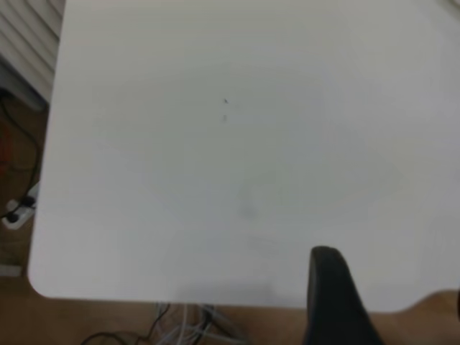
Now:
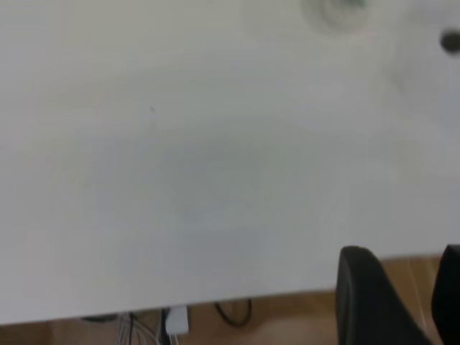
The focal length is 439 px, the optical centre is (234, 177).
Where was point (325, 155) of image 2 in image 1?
[403, 177]
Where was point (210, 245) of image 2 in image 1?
[271, 255]
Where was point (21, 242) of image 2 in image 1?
[90, 225]
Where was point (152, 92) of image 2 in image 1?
[228, 88]
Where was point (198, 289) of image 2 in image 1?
[254, 297]
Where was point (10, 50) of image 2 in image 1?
[93, 28]
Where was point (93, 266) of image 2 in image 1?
[156, 258]
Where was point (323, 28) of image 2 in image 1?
[420, 35]
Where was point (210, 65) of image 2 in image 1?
[292, 65]
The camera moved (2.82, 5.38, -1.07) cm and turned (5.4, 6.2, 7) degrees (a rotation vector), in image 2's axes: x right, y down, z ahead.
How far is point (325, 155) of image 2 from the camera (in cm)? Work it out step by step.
Match in image 1: (403, 177)
Lens distortion: small
Corrected for the turn = (403, 177) rotated by (-5.4, -6.2, -7) degrees = (352, 201)
Shift in y = 201 - 155 = 46 px
Pixels from centre = 201 - 177 = 24 px
Depth = (focal length · move down - pixels from centre · move ahead) / shift = (439 · 5.38 - 24 · (-1.07)) / 46 = (2361.82 - (-25.68)) / 46 = 2387.5 / 46 = 51.9 cm
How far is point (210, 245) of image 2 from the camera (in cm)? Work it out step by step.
Match in image 1: (271, 255)
Lens distortion: small
Corrected for the turn = (271, 255) rotated by (-5.4, -6.2, -7) degrees = (236, 296)
Shift in y = 296 - 245 = 51 px
Pixels from centre = 296 - 177 = 119 px
Depth = (focal length · move down - pixels from centre · move ahead) / shift = (439 · 5.38 - 119 · (-1.07)) / 51 = (2361.82 - (-127.33)) / 51 = 2489.15 / 51 = 48.8 cm
